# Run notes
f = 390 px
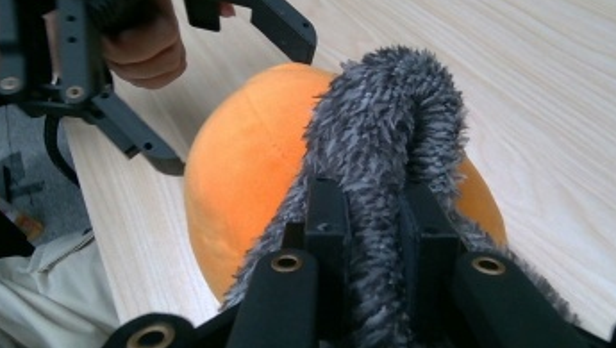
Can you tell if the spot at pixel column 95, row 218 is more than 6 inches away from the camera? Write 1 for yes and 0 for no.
1
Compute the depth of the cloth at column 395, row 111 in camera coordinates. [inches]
~3.8 inches.
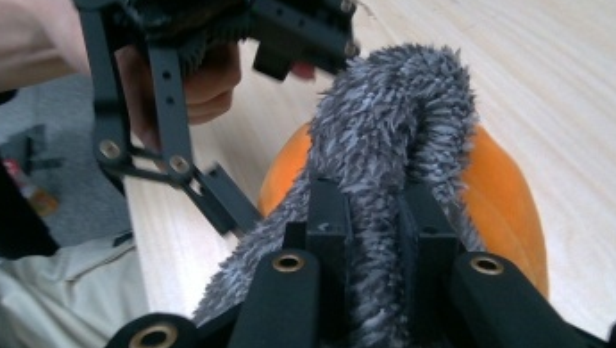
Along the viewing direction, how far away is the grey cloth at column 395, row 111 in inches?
~4.0 inches.
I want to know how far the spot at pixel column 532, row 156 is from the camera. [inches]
~10.3 inches.
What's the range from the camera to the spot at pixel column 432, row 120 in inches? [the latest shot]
~4.4 inches.
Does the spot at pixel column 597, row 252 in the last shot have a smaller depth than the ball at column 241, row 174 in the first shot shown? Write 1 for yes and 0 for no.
0
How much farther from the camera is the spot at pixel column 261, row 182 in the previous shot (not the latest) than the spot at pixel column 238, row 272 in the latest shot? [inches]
1.2 inches.
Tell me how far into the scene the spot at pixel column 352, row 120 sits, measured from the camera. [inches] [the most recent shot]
~4.0 inches.
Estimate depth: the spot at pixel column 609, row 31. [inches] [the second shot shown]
~12.7 inches.
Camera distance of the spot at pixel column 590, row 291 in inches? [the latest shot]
~8.1 inches.
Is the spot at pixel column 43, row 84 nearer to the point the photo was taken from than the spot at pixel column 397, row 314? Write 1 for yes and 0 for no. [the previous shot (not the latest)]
0
